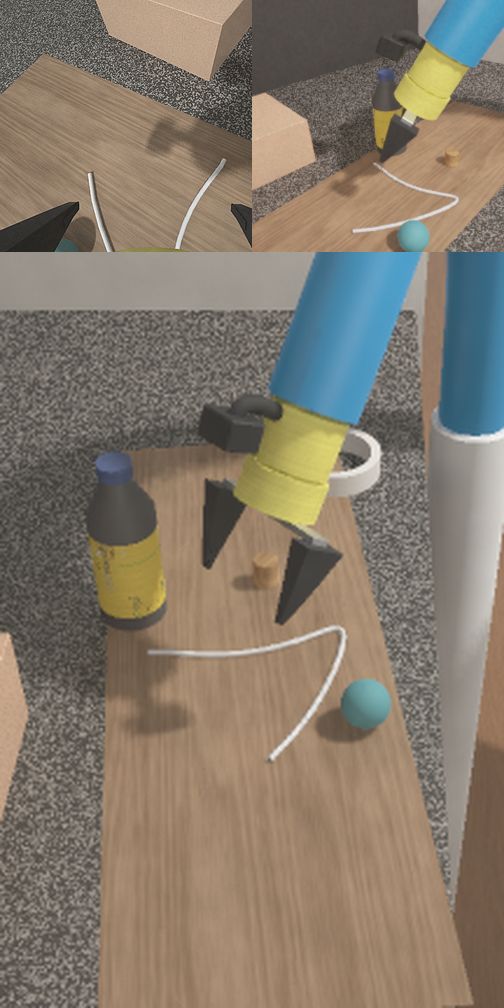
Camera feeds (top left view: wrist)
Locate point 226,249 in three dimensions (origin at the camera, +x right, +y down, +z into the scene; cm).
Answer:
(9.8, 12.1, 16.1)

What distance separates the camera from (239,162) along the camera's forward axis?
0.19 metres

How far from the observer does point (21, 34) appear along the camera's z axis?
0.41 metres

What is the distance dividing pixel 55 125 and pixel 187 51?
8.44 inches

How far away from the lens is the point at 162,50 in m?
0.27

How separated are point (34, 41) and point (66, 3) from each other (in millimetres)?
125

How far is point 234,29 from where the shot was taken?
0.21m

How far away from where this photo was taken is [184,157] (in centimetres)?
21.0

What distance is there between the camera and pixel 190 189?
0.635 feet

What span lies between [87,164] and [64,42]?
25.1 centimetres

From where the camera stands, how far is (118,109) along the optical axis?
0.27 m

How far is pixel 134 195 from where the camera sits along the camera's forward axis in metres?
0.21

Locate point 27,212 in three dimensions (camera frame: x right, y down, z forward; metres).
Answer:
(-0.113, 0.102, 0.234)

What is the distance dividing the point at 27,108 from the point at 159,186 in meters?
0.24

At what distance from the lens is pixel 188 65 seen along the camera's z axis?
0.25m

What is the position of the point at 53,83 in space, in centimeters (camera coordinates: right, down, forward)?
(-11.7, -7.1, 32.2)
